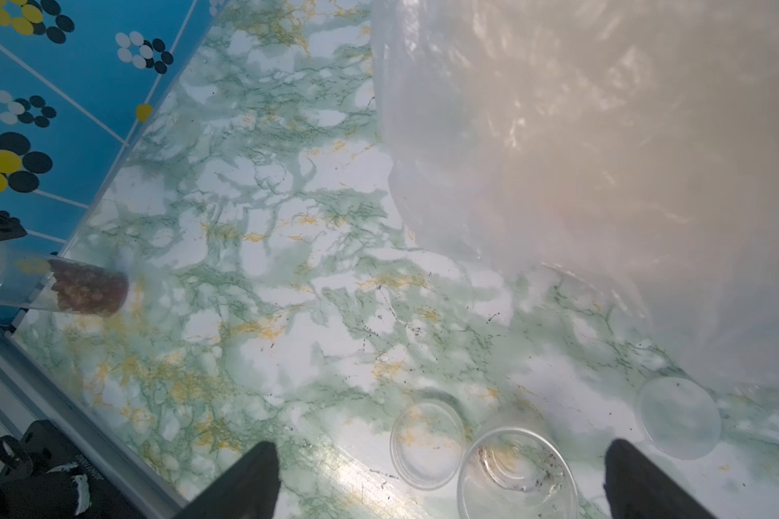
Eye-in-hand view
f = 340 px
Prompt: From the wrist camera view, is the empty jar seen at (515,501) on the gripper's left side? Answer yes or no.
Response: no

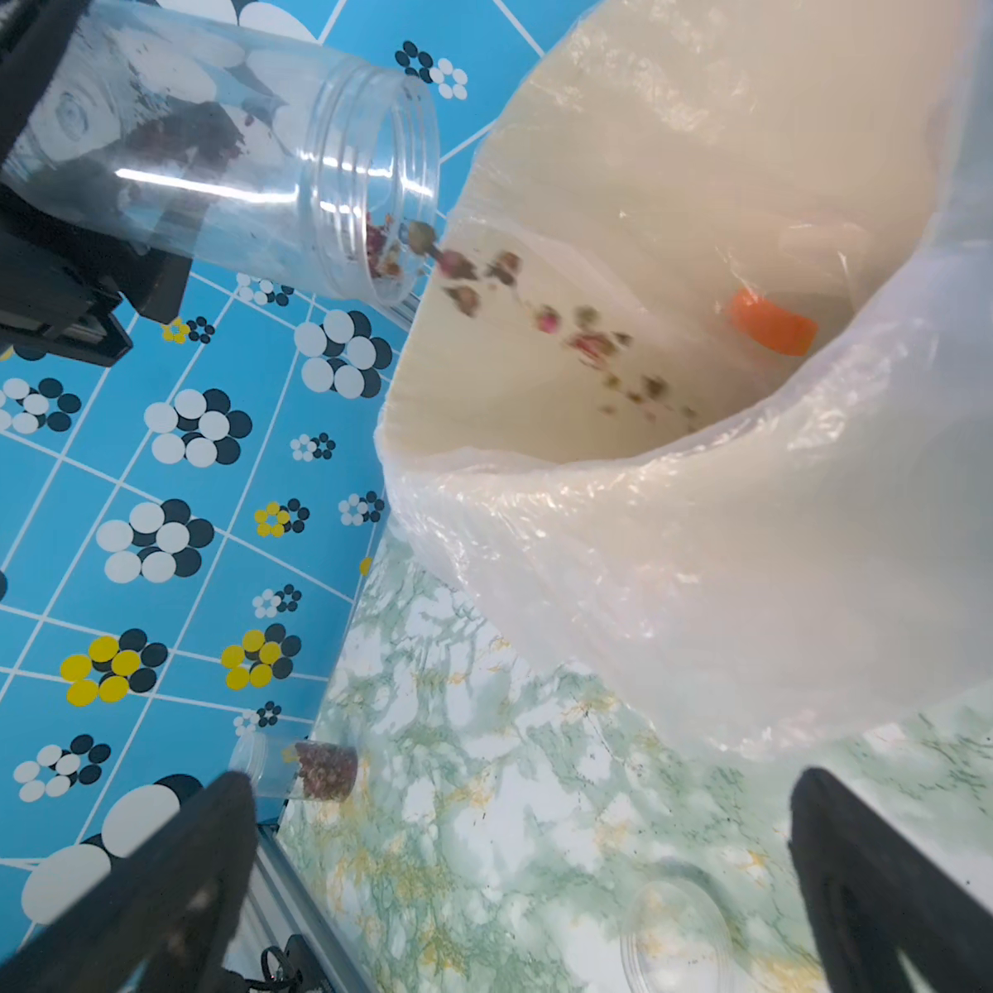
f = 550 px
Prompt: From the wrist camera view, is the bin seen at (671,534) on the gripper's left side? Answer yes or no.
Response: no

